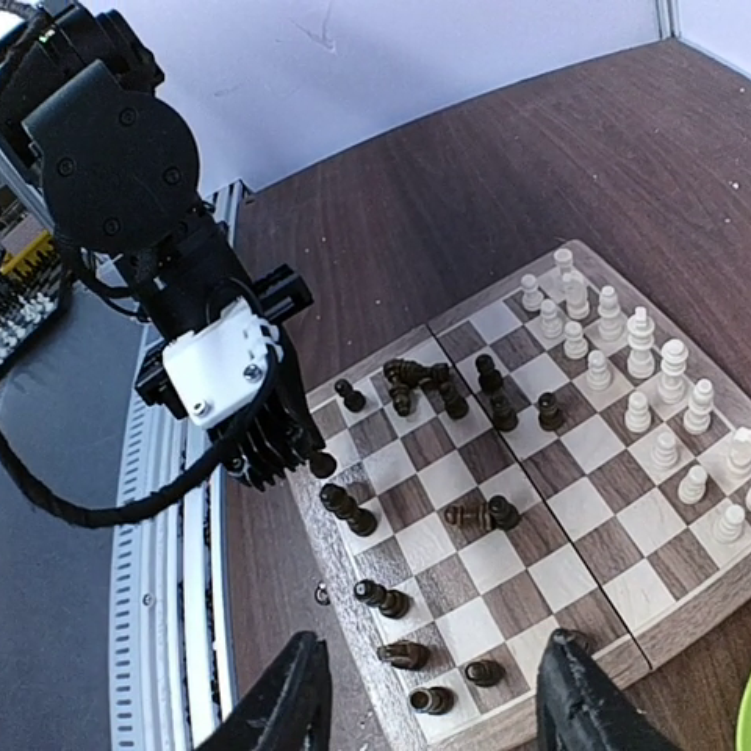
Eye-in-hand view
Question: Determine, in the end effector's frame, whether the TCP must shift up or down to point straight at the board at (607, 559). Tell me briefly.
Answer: The gripper should go down.

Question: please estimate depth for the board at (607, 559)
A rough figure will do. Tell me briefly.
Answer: The board at (607, 559) sits 10 in from the camera.

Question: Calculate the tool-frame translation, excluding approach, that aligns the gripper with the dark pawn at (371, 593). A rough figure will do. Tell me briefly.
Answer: Go 1 in to the left and 5 in down.

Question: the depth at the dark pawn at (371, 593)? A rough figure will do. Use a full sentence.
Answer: Relative to the camera, the dark pawn at (371, 593) sits at a depth of 10 in.

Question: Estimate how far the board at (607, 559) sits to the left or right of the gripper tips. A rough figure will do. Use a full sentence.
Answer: The left/right displacement of the board at (607, 559) relative to the tool tip is 4 in to the right.

